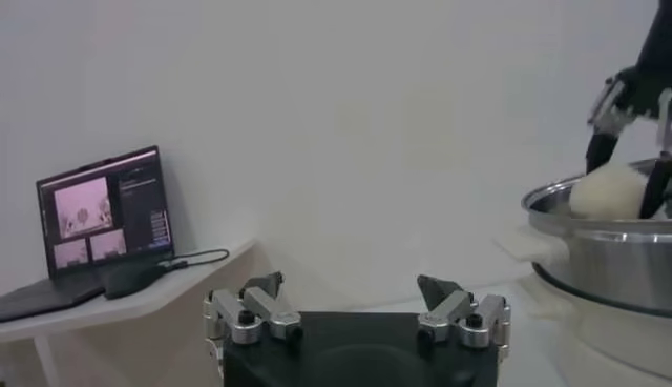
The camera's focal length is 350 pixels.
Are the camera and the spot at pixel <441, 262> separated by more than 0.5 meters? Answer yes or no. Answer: Yes
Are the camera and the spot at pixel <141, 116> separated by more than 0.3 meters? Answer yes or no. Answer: Yes
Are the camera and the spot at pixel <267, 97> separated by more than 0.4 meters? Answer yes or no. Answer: Yes
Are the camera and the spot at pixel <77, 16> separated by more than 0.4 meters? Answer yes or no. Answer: Yes
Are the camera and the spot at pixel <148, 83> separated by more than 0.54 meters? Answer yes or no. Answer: Yes
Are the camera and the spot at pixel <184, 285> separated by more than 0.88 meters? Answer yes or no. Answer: No
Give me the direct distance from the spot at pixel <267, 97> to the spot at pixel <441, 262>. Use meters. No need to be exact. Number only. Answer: 0.51
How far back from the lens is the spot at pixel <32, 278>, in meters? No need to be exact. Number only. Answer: 0.91
